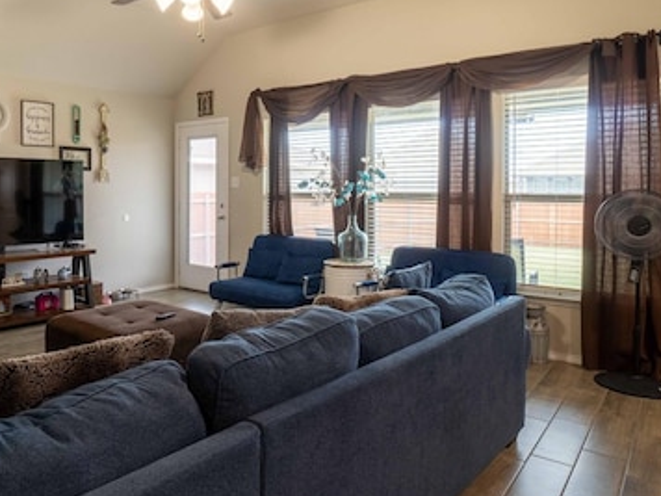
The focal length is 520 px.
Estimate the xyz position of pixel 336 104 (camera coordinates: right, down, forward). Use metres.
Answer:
(0.04, -1.36, 4.94)

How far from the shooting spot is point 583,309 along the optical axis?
414 cm

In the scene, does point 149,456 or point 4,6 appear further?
point 4,6

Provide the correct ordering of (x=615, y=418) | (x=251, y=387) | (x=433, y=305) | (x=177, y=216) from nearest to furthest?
(x=251, y=387)
(x=433, y=305)
(x=615, y=418)
(x=177, y=216)

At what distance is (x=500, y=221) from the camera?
4.47 meters

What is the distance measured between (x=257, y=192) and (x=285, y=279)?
1.29m

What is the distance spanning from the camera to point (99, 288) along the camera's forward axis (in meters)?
5.04

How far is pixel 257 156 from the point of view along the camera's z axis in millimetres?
5519

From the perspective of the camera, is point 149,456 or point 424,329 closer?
point 149,456

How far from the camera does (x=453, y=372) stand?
213 centimetres

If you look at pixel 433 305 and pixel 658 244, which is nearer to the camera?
pixel 433 305

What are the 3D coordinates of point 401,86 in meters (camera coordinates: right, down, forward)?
(0.59, -1.42, 4.62)

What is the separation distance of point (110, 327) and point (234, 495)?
6.84 feet

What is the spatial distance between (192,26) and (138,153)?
5.37 ft

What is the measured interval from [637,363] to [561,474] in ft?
5.53

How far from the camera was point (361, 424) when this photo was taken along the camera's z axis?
1615mm

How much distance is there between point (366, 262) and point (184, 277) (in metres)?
2.89

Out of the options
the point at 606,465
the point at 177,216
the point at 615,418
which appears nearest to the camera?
the point at 606,465

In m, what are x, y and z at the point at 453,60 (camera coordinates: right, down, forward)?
(1.00, -1.58, 4.49)

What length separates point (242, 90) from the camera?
5662 millimetres

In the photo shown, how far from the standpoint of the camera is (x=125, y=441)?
3.43 ft

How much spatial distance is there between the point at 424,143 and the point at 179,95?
3228 mm

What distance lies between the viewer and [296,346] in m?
1.52
